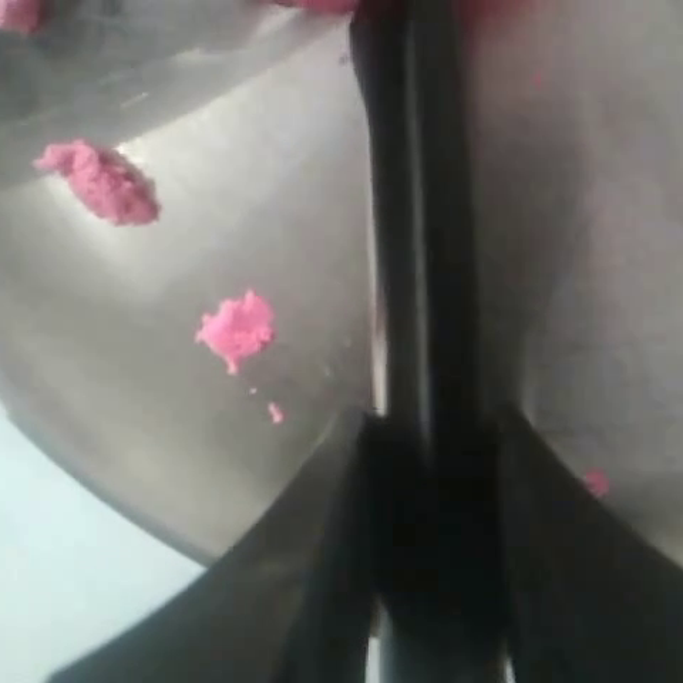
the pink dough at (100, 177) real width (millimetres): 12
